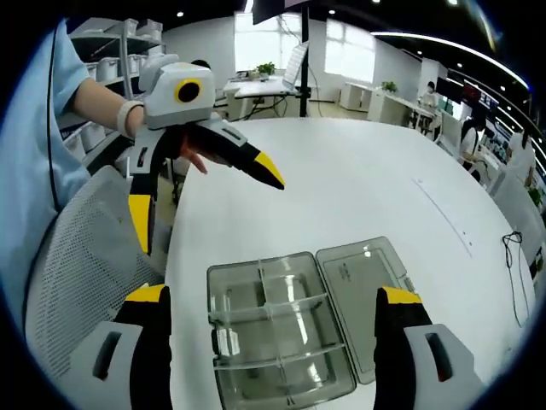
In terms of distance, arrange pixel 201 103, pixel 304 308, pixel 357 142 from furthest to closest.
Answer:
pixel 357 142 > pixel 304 308 > pixel 201 103

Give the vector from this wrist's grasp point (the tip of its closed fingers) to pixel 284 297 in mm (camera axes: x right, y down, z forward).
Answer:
(9, 42, 69)

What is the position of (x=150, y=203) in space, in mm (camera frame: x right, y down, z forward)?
(-93, -4, 114)

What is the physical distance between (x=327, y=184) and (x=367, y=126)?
534 millimetres

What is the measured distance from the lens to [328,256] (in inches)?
7.78

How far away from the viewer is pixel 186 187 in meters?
0.35

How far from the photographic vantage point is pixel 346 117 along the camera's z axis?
3119 mm

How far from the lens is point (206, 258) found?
234mm

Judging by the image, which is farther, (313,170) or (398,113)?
(398,113)

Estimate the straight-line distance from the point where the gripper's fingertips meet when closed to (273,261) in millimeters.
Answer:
59

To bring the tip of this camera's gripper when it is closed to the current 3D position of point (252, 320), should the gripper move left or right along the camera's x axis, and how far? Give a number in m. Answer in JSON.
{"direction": "left", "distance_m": 0.028}

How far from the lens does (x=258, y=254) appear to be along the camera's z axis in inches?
9.44

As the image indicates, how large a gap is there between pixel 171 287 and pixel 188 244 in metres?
0.07

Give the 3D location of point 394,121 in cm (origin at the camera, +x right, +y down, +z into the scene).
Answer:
(246.3, -178.7, 275.6)

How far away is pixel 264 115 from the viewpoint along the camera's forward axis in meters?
2.18

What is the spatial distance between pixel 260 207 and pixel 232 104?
8.749ft

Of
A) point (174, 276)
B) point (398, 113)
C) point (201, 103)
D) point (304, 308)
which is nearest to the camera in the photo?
point (201, 103)

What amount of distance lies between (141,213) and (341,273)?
0.20 metres

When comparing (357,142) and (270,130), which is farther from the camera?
(270,130)

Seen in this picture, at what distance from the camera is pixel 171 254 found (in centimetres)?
23.6

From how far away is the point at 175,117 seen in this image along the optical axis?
131 mm

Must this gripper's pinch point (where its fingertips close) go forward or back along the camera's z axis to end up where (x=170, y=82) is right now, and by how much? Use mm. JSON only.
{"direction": "back", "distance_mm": 24}

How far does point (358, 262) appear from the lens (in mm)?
197

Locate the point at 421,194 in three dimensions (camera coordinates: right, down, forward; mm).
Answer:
(365, -37, 334)

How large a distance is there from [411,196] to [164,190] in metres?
1.66

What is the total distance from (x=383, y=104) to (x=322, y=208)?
3589 mm

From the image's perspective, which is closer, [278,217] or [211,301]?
[211,301]
